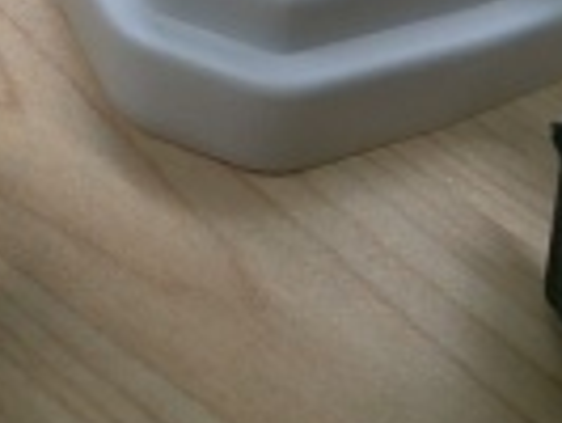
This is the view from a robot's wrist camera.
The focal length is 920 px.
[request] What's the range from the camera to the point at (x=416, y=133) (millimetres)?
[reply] roughly 129 mm
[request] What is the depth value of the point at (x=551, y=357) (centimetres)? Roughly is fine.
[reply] roughly 12 cm
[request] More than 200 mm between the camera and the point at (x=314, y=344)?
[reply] no
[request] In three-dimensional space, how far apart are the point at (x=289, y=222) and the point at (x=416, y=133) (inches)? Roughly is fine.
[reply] roughly 1 in
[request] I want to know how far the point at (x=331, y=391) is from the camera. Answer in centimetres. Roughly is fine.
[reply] roughly 11 cm
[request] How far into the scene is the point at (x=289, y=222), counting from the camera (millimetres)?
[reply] roughly 123 mm
